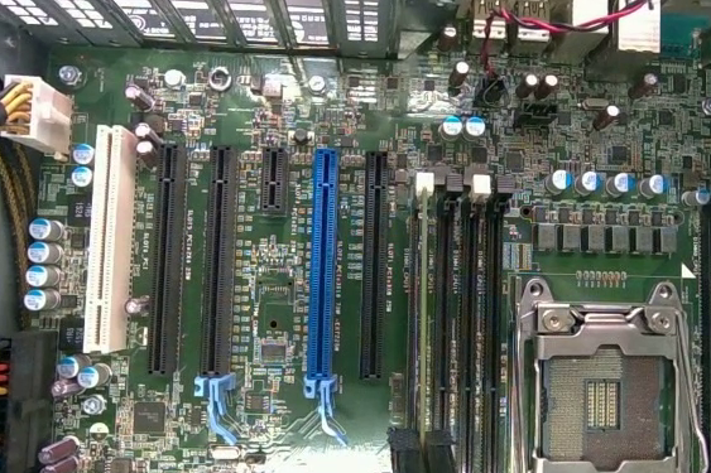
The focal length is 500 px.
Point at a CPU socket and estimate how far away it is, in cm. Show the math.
Pixel: (597, 394)
Opposite edges: (511, 399), (693, 406)
Apparent span = sqrt((693 - 511)^2 + (406 - 399)^2) = 182 px
Actual span: about 7.7 cm
Depth = focal length * actual span / apparent span = 500 * 7.7 / 182 = 21.2 cm
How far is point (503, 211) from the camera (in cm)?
20.1
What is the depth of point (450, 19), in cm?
20.3
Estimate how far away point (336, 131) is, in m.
0.207
